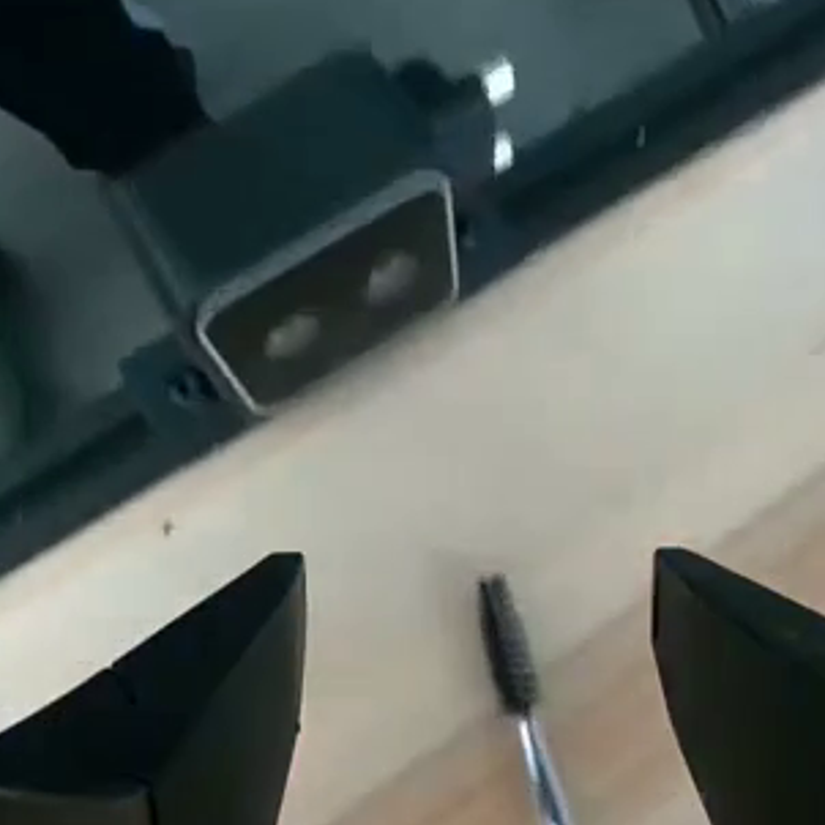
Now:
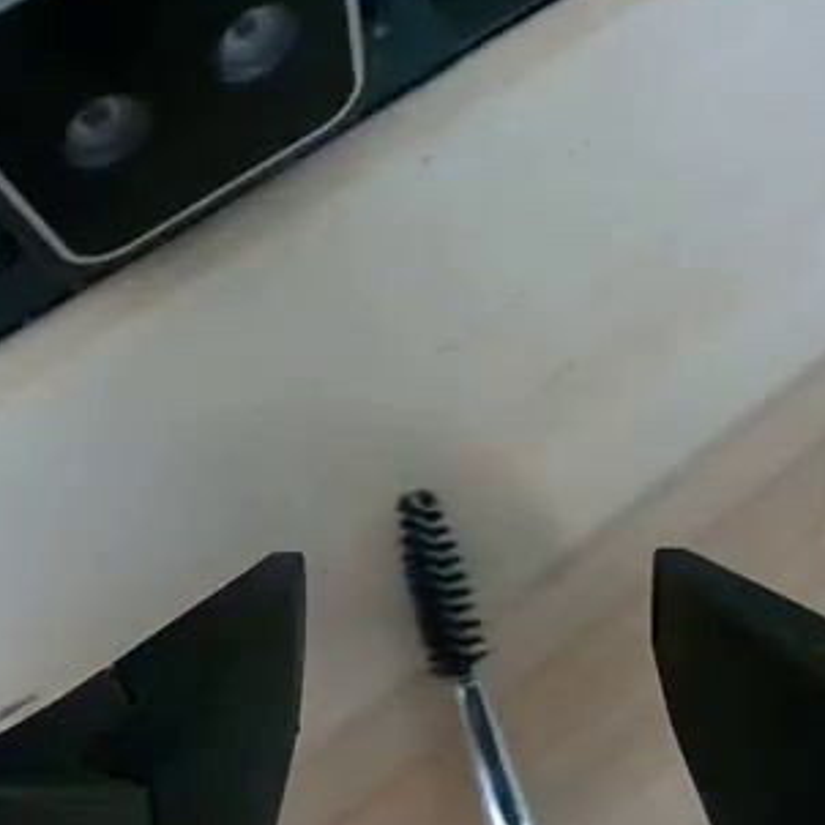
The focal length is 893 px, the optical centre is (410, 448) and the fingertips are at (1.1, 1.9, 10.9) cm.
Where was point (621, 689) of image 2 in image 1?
[647, 728]
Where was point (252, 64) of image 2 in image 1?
[387, 289]
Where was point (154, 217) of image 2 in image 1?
[311, 375]
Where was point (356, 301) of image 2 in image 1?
[451, 432]
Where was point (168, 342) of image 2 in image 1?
[314, 461]
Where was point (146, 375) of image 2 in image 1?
[298, 485]
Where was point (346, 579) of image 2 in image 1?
[438, 646]
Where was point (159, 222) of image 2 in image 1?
[314, 379]
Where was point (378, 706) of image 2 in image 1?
[455, 741]
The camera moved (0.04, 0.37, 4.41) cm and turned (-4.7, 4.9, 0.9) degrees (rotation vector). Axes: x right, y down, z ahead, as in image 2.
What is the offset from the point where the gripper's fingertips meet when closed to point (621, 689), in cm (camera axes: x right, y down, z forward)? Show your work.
In image 1: (647, 728)
Lens distortion: small
With the camera's turn undone = (647, 728) rotated by (4.7, -4.9, -0.9) degrees = (566, 642)
Parallax in x = 566 − 621 = -55 px
Pixels from centre = 566 − 410 = 156 px
Depth = (focal length × move right − pixels from centre × move ahead) / parallax = (893 × 0.04 − 156 × 4.41) / (-55) = (35.72 − 687.96) / (-55) = -652.24 / (-55) = 11.9 cm
Right of the camera = (x − centre x) × depth / focal length = (621 − 410) × 11.9 / 893 = 2.8 cm
Down from the camera = (y − centre y) × depth / focal length = (689 − 448) × 11.9 / 893 = 3.2 cm
Offset = (right, down, depth) − fingertips = (2.8, 3.2, 11.9) − (1.1, 1.9, 10.9) = (1.7, 1.3, 1.0) cm
Is that point where the fingertips would close? maybe
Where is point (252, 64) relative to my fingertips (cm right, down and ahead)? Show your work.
In image 1: (387, 289)
Lens distortion: small
With the camera's turn undone = (387, 289) rotated by (4.7, -4.9, -0.9) degrees = (306, 212)
Parallax in y = 212 − 64 = 148 px
Pixels from centre = 212 − 448 = -236 px
Depth = (focal length × move down − pixels from centre × move ahead) / parallax = (893 × 0.37 − (-236) × 4.41) / 148 = (330.41 − (-1040.76)) / 148 = 1371.17 / 148 = 9.3 cm
Right of the camera = (x − centre x) × depth / focal length = (252 − 410) × 9.3 / 893 = -1.6 cm
Down from the camera = (y − centre y) × depth / focal length = (64 − 448) × 9.3 / 893 = -4.0 cm
Offset = (right, down, depth) − fingertips = (-1.6, -4.0, 9.3) − (1.1, 1.9, 10.9) = (-2.7, -5.9, -1.6) cm
Is that point where the fingertips would close? no
